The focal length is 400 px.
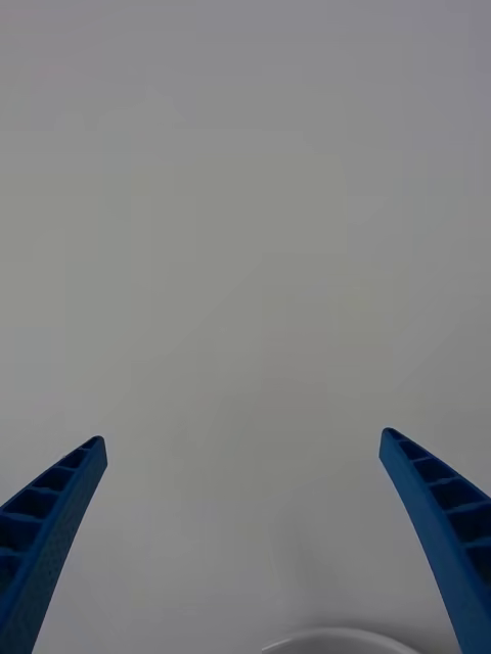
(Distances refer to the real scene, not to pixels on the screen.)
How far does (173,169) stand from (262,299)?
0.367 ft

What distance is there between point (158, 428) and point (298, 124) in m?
0.237

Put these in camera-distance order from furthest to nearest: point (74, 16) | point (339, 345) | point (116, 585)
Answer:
point (116, 585)
point (74, 16)
point (339, 345)

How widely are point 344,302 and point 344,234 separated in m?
0.043

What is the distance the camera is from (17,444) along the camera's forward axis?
34.2 centimetres

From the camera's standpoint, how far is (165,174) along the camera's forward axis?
0.282 metres

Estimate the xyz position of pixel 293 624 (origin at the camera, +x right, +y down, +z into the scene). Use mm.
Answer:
(35, 210, 280)

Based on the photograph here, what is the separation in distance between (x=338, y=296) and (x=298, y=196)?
70 mm

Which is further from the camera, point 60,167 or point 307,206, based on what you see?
point 60,167

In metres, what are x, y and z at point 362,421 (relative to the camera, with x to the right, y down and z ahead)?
(0.076, 0.060, 0.255)

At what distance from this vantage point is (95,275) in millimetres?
302

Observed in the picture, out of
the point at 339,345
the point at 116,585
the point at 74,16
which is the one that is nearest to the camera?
the point at 339,345

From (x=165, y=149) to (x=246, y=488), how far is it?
0.249m

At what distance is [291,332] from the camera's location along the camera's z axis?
0.264 metres

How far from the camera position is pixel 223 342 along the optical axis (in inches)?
10.98

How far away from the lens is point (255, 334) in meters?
0.271

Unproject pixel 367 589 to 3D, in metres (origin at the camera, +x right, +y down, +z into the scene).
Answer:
(0.083, 0.175, 0.265)

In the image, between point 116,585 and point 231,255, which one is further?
point 116,585

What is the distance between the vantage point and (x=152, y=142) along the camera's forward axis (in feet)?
0.929

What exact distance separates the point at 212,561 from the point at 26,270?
268mm

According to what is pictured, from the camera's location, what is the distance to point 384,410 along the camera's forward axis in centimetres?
25.4

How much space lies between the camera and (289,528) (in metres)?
0.283

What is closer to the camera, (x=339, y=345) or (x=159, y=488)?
(x=339, y=345)
